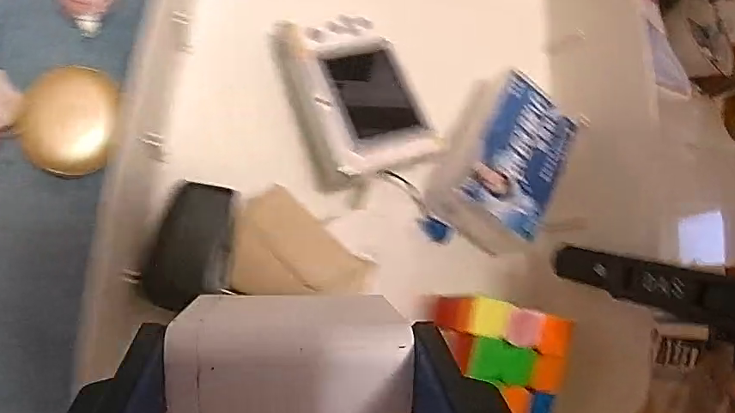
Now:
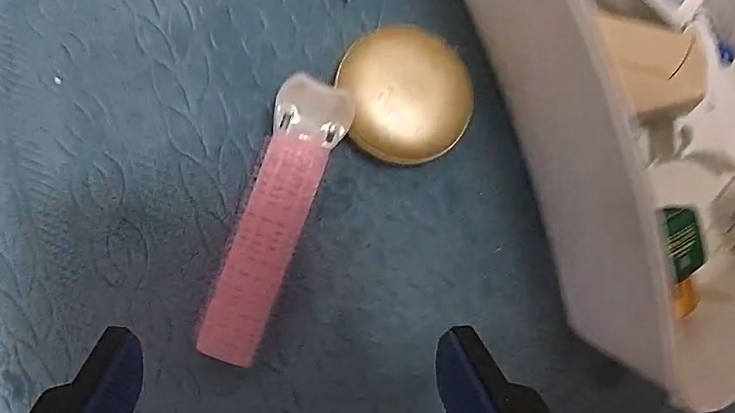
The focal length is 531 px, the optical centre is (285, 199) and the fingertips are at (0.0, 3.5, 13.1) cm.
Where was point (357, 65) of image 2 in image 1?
[50, 84]
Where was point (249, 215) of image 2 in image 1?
out of view
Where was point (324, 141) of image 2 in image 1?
out of view
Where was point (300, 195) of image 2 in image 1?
out of view
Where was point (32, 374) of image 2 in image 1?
out of view
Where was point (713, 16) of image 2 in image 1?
[426, 185]
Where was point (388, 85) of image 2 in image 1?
[58, 107]
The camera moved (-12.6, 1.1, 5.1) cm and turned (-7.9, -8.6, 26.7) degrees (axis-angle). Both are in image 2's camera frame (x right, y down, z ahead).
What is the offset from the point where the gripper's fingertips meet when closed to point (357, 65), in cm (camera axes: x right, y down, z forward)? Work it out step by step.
Same point in image 1: (50, 84)
Lens distortion: too large to triangulate
Estimated depth ≈ 19.2 cm
Right of the camera ≈ 2.7 cm
Down from the camera ≈ -5.0 cm
From the fingertips = (right, down, depth) - fingertips = (2.7, -5.0, 19.2) - (0.0, 3.5, 13.1) = (2.7, -8.5, 6.1) cm
Would closing now pinch that exact spot? no
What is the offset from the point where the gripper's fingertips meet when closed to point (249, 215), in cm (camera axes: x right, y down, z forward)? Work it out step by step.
Same point in image 1: out of view, so can't triangulate
Estimated depth ≈ 18.4 cm
Right of the camera = (x - centre x) · depth / focal length = (249 - 285) · 18.4 / 531 = -1.2 cm
Down from the camera = (y - centre y) · depth / focal length = (215 - 199) · 18.4 / 531 = 0.6 cm
From the fingertips = (right, down, depth) - fingertips = (-1.2, 0.6, 18.4) - (0.0, 3.5, 13.1) = (-1.2, -2.9, 5.3) cm
Would closing now pinch that exact spot? no
